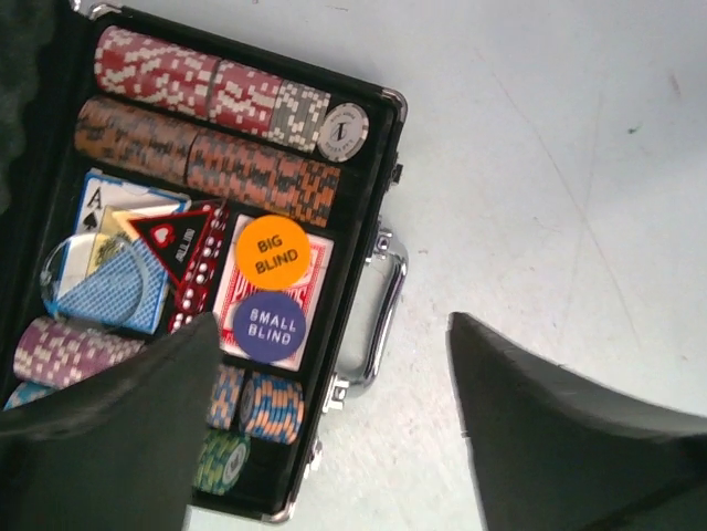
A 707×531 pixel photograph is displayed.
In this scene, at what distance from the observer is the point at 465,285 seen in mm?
356

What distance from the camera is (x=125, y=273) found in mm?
294

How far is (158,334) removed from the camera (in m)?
0.31

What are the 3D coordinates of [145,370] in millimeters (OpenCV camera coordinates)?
(-43, 21, 96)

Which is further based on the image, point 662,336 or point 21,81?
point 662,336

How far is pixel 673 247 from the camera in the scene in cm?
37.3

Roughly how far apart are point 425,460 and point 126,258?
25.7cm

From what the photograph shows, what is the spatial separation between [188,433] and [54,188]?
0.763 feet

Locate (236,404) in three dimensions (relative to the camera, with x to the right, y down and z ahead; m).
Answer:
(-0.075, 0.088, 0.299)

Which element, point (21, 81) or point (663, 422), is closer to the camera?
point (663, 422)

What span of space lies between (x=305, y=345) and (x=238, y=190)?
0.11m

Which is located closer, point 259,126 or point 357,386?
point 259,126

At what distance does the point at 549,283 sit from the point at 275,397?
219mm

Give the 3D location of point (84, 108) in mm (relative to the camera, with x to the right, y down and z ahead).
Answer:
(-160, -93, 275)

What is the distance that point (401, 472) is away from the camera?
357mm

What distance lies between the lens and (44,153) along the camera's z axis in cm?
27.8

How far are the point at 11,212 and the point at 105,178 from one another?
0.06 meters

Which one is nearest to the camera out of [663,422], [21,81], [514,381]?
[663,422]

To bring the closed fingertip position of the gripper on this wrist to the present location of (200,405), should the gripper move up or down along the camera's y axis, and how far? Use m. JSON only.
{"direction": "down", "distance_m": 0.019}

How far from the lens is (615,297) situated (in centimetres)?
37.0

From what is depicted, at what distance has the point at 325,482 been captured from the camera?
35.0 centimetres

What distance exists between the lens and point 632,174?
36.7cm

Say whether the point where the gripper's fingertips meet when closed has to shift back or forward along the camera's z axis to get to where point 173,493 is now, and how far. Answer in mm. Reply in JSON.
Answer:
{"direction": "back", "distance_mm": 43}

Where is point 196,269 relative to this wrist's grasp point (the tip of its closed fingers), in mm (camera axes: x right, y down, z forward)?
(-96, -16, 155)

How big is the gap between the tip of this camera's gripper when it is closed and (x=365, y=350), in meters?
0.20

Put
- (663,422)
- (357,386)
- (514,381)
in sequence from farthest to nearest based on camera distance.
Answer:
1. (357,386)
2. (514,381)
3. (663,422)

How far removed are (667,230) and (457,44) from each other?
215 mm
